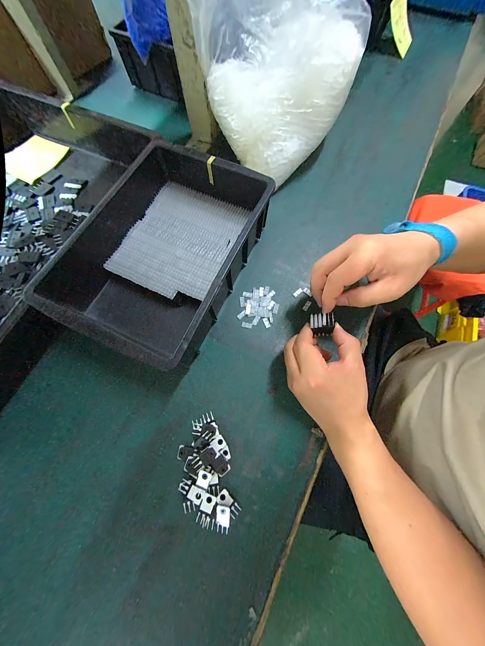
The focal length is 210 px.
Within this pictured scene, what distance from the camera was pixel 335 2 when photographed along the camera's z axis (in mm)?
259

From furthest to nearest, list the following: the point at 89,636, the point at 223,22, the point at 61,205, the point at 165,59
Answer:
the point at 165,59
the point at 61,205
the point at 223,22
the point at 89,636

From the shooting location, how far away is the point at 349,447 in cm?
22.1

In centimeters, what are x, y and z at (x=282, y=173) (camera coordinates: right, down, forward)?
(6.9, -25.9, 35.5)

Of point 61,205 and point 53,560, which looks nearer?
point 53,560

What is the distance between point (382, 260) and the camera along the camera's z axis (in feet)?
0.677

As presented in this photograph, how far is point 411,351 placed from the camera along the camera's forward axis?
39.5 cm

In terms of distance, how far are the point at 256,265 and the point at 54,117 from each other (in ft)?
1.570

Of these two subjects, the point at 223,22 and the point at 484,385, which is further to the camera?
the point at 223,22

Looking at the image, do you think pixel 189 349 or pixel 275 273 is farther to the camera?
pixel 275 273

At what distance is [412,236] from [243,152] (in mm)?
302

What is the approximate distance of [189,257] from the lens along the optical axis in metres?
0.310

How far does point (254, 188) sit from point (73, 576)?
23.67 inches

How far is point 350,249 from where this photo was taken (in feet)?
0.713

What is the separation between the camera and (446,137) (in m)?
1.611

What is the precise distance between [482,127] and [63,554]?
116.08 inches

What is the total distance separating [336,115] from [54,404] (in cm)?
63.2

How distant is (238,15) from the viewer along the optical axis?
26.6cm

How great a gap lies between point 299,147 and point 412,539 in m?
0.523

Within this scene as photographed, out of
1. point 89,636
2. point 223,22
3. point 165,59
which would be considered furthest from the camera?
point 165,59

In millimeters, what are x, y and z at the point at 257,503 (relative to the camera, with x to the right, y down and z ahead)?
(18, 215, 246)

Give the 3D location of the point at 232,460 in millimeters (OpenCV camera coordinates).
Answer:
(-13, 171, 255)

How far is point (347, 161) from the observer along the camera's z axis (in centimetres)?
41.5
